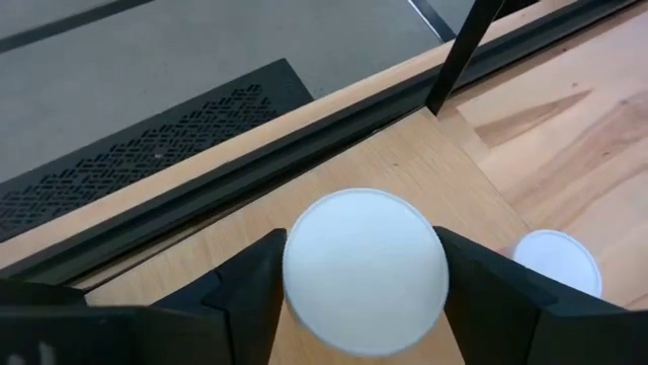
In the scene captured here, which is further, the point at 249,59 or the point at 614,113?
the point at 249,59

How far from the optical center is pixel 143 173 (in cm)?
50.8

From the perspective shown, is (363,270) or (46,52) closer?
(363,270)

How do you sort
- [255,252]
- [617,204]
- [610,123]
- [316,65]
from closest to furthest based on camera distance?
[255,252]
[617,204]
[610,123]
[316,65]

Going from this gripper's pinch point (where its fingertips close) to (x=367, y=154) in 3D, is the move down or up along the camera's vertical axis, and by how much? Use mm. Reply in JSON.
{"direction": "up", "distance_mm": 36}

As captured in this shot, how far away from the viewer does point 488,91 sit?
0.25 meters

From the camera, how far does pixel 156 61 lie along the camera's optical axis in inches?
51.21

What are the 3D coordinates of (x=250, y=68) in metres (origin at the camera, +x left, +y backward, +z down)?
(0.303, -1.297, -0.465)

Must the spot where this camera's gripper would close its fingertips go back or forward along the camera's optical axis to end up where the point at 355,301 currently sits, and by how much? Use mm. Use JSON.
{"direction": "back", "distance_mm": 26}

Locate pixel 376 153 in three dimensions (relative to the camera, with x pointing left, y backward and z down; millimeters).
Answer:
(-27, -178, -17)

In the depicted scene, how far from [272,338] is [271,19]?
1516mm

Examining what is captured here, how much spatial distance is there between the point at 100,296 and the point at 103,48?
1549mm

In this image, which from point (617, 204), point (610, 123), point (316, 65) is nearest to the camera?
point (617, 204)

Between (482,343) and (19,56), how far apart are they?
6.034 ft

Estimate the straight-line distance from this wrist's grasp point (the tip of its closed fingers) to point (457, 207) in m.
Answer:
0.08

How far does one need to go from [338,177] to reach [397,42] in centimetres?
135.8

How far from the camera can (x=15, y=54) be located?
130.0 cm

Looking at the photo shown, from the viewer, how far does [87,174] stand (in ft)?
1.65

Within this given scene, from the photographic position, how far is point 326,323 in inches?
3.21

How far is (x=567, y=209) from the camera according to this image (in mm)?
217

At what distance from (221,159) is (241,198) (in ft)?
0.14

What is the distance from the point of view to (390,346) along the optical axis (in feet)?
0.26

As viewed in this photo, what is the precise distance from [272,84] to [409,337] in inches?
21.84

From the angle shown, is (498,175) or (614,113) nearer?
(498,175)

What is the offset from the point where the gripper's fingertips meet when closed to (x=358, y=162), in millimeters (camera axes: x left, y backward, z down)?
(-7, -66, -31)

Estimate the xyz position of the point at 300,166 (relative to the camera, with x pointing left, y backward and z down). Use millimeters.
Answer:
(16, -197, -11)

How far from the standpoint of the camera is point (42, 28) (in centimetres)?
135.2
